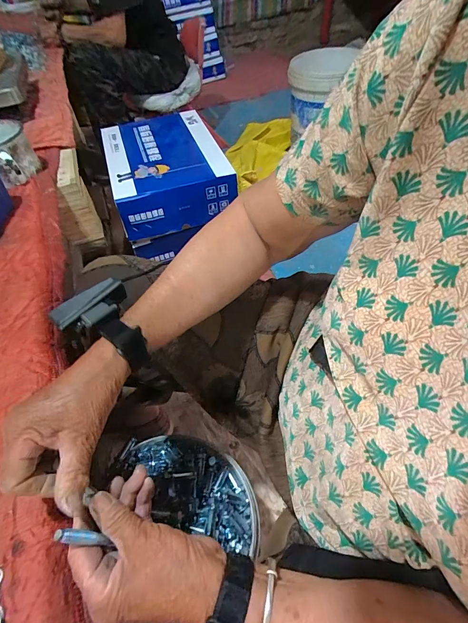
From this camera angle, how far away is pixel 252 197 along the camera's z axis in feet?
1.215

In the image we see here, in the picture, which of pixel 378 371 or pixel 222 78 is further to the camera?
pixel 222 78

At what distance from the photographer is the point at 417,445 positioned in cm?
22.8

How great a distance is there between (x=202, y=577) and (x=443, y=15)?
0.374 m

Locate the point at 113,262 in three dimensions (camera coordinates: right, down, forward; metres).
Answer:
(-0.158, -0.065, 0.434)

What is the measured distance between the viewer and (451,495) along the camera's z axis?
20.1 centimetres

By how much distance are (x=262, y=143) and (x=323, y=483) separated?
4.910 feet

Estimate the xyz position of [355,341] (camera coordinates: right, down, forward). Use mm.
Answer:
(98, 24, 268)

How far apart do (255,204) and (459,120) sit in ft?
0.661

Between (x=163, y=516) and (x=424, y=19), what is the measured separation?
0.561 metres

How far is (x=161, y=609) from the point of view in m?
0.225

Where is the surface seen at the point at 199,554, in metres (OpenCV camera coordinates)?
(-0.026, 0.181, 0.246)

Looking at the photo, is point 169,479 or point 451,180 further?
point 169,479

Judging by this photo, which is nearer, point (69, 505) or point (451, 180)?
point (451, 180)

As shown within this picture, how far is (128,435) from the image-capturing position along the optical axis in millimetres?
744

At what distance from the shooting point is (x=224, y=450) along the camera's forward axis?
79.7 cm

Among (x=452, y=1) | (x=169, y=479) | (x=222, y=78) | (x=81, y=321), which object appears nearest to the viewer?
(x=452, y=1)

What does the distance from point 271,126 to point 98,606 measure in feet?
5.939

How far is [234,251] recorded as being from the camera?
35.8 centimetres

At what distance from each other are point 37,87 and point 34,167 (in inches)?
23.93

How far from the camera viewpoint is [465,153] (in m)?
0.197

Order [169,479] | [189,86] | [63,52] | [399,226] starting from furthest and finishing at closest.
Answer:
[189,86] → [63,52] → [169,479] → [399,226]

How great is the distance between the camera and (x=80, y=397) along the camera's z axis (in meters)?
0.268
